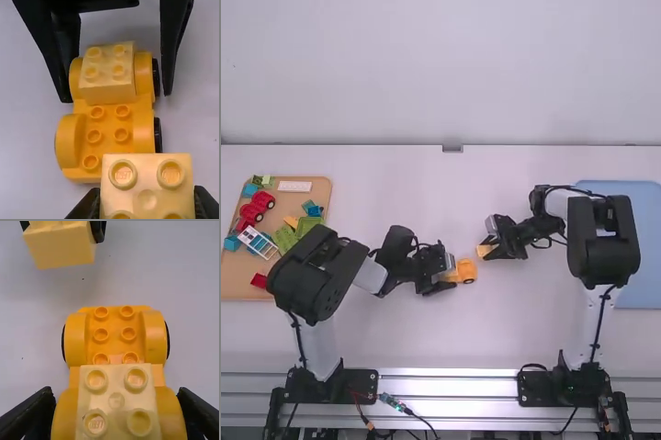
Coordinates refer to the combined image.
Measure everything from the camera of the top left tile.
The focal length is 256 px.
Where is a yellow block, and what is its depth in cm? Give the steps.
Position in the image: (147, 208)
Endpoints: (100, 206), (194, 206)
Apparent size = 194 - 100 = 94 px
True size ≈ 3.1 cm
Depth = focal length × true size / apparent size = 256 × 3.1 / 94 = 8.4 cm
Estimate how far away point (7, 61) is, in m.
0.225
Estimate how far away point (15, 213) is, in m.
0.150
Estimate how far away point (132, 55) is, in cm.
15.8
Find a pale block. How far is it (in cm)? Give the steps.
Position in the image: (107, 73)
Endpoints: (80, 74), (133, 72)
Apparent size = √((133 - 80)² + (74 - 72)²) = 53 px
True size ≈ 3.1 cm
Depth = focal length × true size / apparent size = 256 × 3.1 / 53 = 15.0 cm
